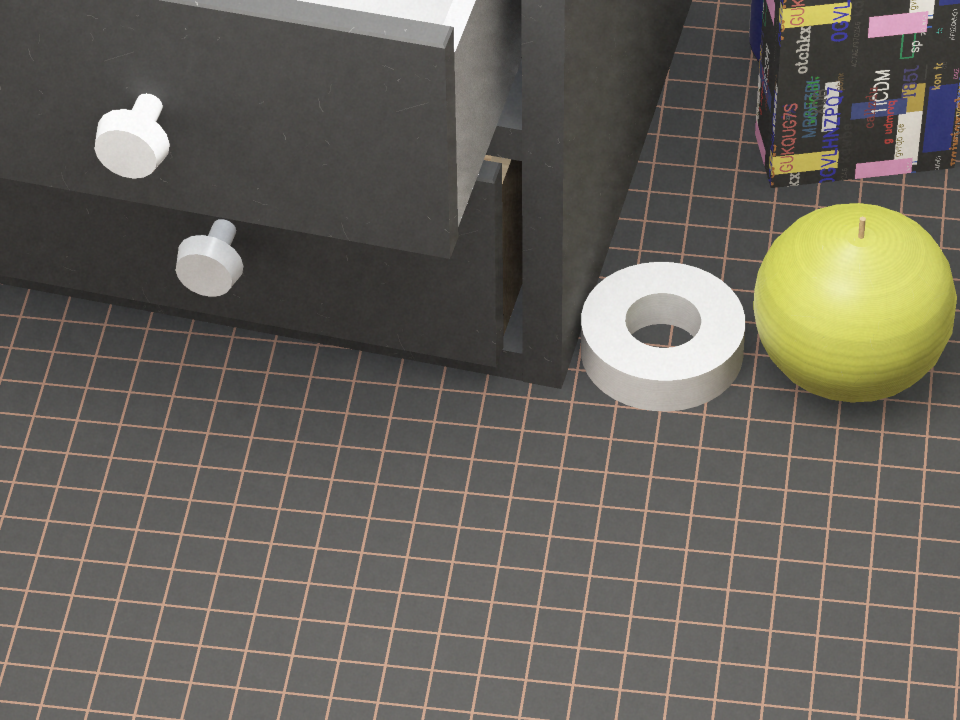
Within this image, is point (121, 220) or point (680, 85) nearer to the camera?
point (121, 220)

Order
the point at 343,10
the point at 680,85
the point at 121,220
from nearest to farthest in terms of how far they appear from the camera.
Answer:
the point at 343,10, the point at 121,220, the point at 680,85

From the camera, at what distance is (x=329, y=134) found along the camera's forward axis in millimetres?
1303

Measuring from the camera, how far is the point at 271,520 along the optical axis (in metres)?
1.440

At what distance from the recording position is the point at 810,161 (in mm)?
1559

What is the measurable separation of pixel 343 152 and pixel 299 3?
64 millimetres

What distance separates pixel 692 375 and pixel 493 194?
0.129m

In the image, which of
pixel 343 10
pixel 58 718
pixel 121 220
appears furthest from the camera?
pixel 121 220

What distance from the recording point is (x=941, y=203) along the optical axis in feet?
5.120

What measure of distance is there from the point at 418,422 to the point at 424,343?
0.033 metres

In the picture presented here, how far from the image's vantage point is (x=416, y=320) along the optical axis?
4.799ft

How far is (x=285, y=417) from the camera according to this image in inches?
58.19

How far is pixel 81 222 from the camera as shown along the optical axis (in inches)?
57.98

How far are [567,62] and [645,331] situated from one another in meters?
0.185

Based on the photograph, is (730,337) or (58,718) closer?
(58,718)

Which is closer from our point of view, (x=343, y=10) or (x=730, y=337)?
(x=343, y=10)

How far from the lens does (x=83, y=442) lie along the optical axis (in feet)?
4.822

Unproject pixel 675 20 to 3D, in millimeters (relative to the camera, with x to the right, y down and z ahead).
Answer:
(89, -155, 1614)

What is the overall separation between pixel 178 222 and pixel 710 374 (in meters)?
0.229

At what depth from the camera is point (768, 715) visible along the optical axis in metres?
1.369

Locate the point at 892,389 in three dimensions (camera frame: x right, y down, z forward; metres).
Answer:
(0.169, 0.012, 1.451)

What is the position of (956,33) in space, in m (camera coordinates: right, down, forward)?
(0.204, -0.140, 1.515)

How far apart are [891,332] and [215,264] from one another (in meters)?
0.274
